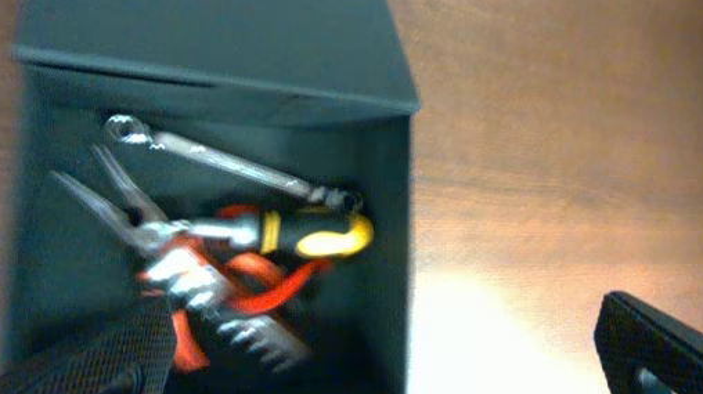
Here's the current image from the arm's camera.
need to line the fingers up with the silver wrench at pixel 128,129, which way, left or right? Pretty sure it's left.
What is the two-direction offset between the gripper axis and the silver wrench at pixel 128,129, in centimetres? It's 15.5 centimetres left and 2.9 centimetres down in the gripper's frame.
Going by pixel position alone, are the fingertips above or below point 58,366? In the image, the fingertips are above point 58,366.
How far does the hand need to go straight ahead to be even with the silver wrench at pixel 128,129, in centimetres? It's 17.7 centimetres.
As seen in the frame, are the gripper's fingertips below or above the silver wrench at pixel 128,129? In the frame, the gripper's fingertips are below the silver wrench at pixel 128,129.
